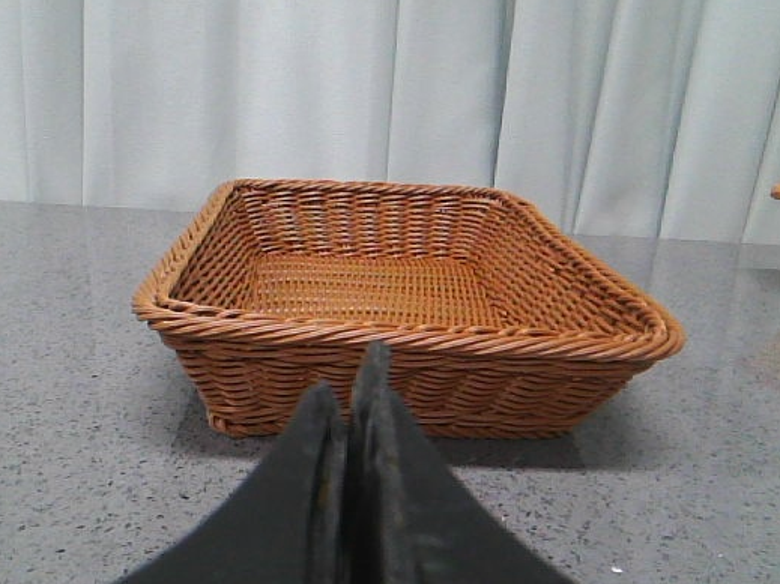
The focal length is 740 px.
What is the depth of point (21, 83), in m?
0.744
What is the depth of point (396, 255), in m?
0.617
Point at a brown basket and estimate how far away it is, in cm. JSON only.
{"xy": [409, 340], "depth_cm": 29.8}
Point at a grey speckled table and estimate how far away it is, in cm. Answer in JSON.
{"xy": [11, 443], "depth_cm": 32.6}
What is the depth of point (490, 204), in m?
0.610
